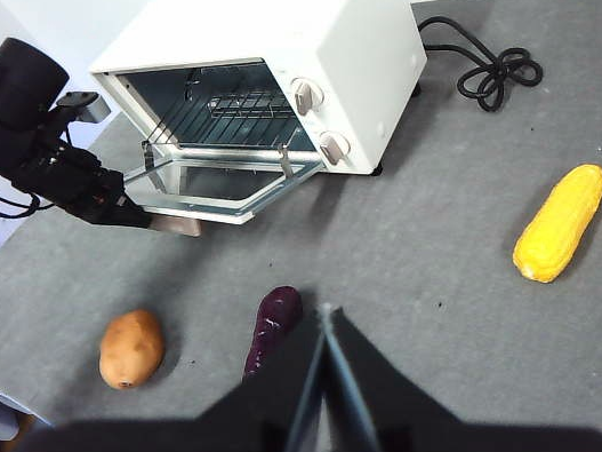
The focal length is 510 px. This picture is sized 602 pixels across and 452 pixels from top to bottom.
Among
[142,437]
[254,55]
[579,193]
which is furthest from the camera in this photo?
[254,55]

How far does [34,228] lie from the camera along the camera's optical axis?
2.966 ft

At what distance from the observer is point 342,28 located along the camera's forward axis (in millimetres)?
500

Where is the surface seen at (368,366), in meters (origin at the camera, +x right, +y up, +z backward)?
(0.013, -0.026, -0.097)

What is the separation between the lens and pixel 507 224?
50.7 cm

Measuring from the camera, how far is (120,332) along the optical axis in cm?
57.1

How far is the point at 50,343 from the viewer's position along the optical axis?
698 mm

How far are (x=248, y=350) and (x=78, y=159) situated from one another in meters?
0.26

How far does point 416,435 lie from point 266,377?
41 millimetres

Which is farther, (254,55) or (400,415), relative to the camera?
(254,55)

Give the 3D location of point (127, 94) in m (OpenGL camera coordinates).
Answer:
(-0.231, 0.176, -0.702)

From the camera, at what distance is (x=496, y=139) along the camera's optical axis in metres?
0.58

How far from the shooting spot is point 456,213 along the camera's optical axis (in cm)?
54.3

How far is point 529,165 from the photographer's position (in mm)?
539

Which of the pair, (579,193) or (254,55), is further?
(254,55)

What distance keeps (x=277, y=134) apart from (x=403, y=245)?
247 millimetres

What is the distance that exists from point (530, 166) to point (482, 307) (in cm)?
17.3

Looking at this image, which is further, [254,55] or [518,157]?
[518,157]

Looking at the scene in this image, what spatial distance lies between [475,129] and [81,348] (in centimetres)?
55.5

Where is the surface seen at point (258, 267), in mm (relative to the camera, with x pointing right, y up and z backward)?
(-51, -49, -621)

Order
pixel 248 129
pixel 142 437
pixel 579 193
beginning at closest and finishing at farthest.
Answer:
pixel 142 437 < pixel 579 193 < pixel 248 129

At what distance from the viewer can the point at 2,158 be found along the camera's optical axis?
19.15 inches

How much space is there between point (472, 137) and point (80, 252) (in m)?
0.59
